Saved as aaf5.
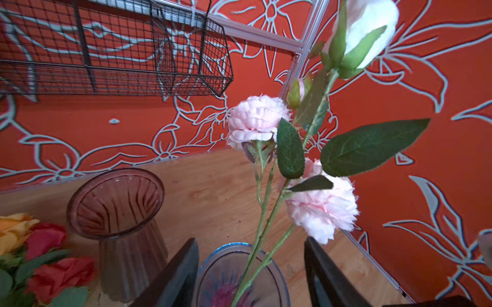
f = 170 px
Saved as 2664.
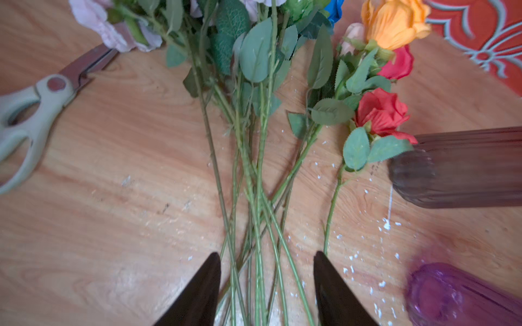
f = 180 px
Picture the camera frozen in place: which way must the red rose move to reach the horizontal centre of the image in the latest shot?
left
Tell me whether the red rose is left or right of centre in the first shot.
left
